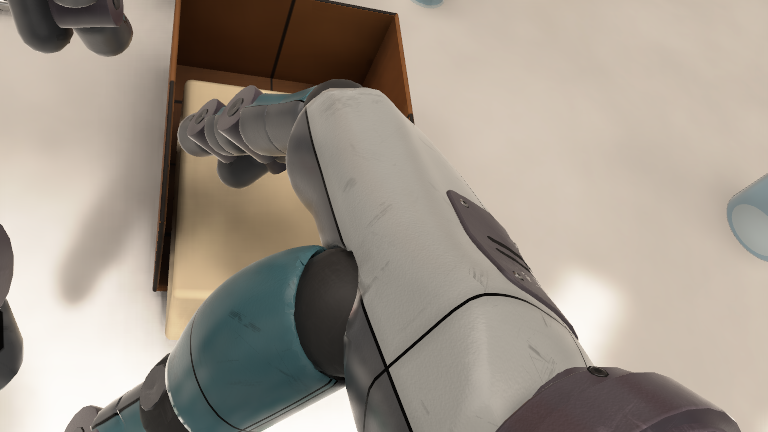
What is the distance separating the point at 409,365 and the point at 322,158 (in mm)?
66

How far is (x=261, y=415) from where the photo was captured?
16.0 centimetres

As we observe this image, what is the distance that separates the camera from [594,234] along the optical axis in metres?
0.51

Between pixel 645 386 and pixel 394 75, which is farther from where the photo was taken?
pixel 394 75

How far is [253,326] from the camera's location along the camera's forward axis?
149 millimetres

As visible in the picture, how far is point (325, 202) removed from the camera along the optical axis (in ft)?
0.54

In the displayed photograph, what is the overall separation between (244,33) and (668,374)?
37.9 cm

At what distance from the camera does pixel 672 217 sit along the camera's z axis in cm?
55.1

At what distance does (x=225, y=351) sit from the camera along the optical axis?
15.3 centimetres

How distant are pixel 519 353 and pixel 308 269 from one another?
0.05 m

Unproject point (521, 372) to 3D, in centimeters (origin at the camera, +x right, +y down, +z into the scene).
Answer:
(2.6, 3.0, 12.5)

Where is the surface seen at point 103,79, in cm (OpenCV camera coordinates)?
(-18.6, -9.0, 43.4)

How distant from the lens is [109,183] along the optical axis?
0.40 metres

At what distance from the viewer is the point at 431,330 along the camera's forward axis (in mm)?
131

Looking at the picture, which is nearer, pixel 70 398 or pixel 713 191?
pixel 70 398

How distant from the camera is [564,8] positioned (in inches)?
25.50

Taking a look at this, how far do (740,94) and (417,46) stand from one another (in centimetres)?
36.3

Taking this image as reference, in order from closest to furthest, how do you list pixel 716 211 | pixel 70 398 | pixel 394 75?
pixel 70 398, pixel 394 75, pixel 716 211

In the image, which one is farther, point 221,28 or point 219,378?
point 221,28

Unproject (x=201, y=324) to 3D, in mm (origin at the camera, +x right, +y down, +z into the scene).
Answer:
(-44, 26, 159)

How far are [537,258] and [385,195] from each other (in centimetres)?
34.8

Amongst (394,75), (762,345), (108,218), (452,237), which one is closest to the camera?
(452,237)

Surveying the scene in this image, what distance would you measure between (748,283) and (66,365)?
50.9 cm
